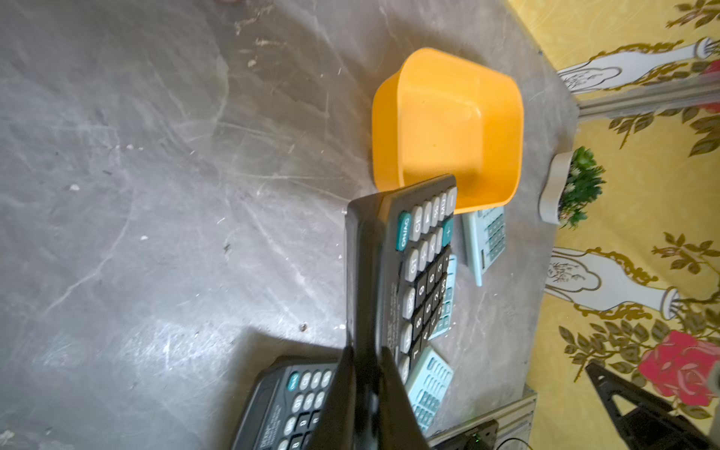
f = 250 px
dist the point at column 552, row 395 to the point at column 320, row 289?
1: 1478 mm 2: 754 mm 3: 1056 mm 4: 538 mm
2

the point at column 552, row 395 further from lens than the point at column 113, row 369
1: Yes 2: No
1

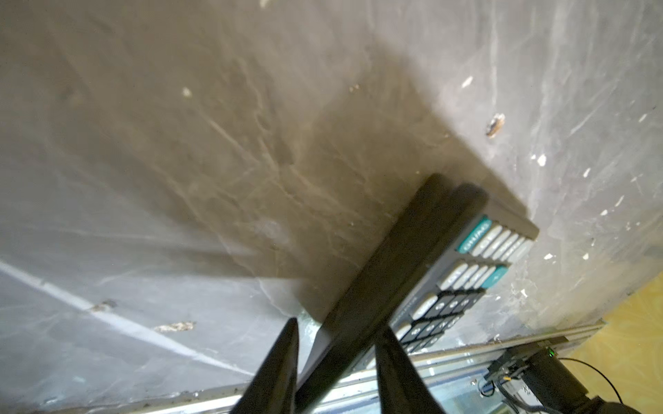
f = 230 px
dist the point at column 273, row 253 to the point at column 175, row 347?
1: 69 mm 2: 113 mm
1

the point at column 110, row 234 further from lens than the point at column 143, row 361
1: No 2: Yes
1

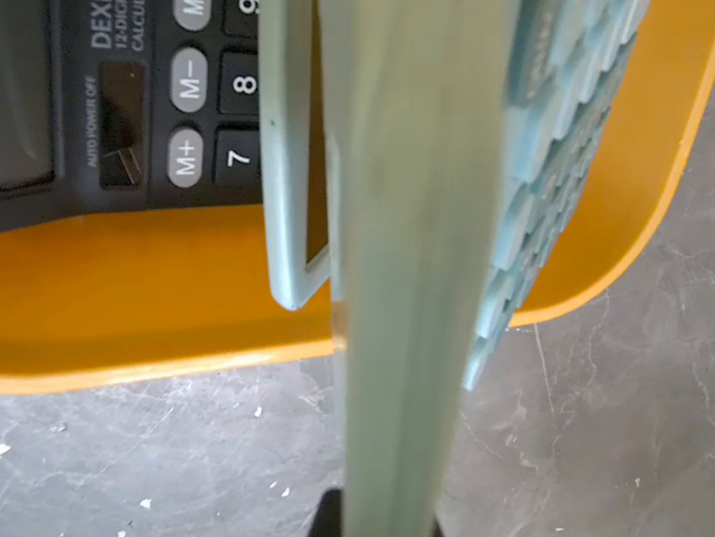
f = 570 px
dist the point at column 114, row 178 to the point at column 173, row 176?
16 mm.

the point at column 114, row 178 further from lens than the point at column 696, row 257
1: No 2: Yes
1

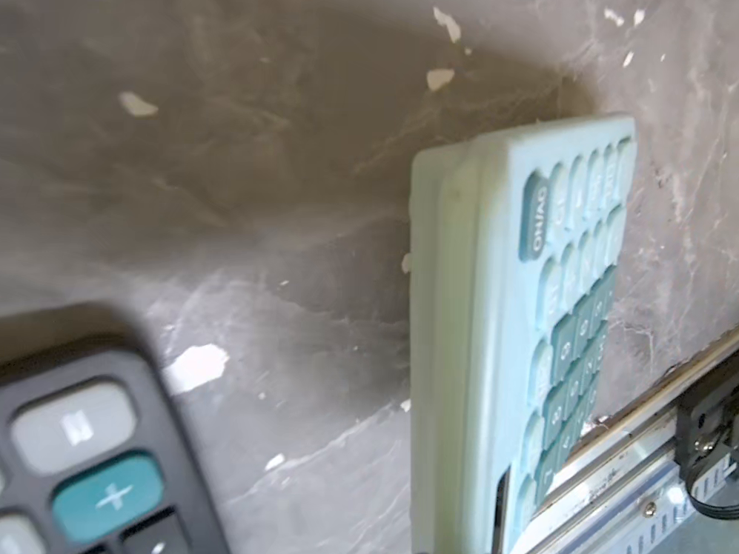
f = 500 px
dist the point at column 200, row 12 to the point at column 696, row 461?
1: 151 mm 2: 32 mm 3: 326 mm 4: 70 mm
3

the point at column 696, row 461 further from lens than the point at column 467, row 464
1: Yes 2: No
1

